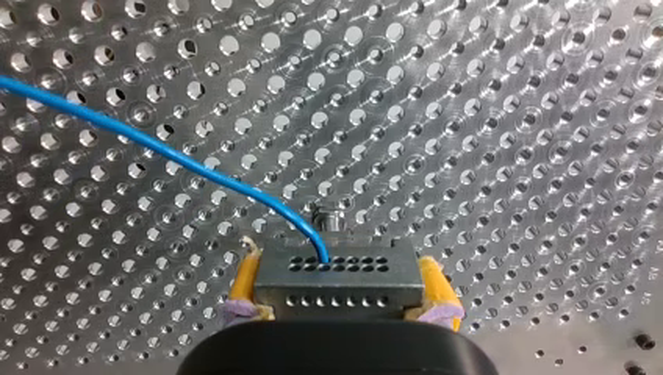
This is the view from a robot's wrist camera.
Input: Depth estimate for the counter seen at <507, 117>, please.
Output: About 24.8 centimeters from the camera.
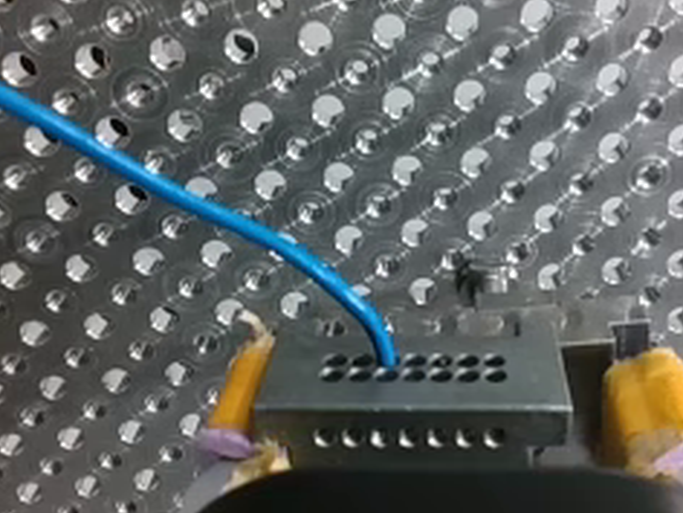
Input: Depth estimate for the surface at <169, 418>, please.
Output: About 29.4 centimeters from the camera.
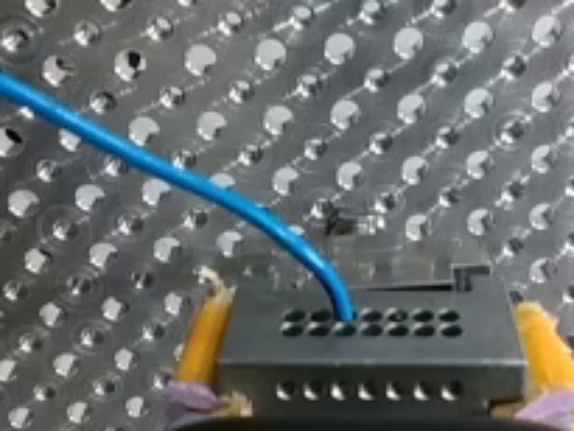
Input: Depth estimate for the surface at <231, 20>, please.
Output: About 24.1 centimeters from the camera.
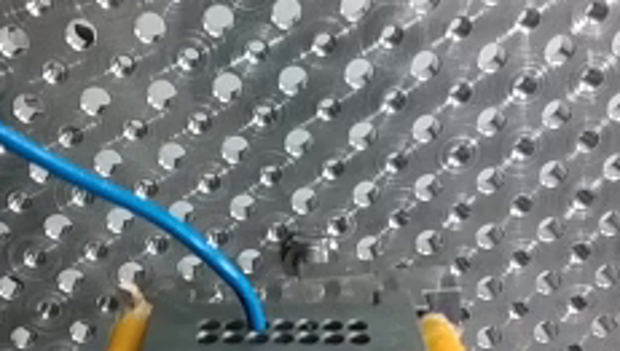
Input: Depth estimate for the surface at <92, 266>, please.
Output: About 26.2 centimeters from the camera.
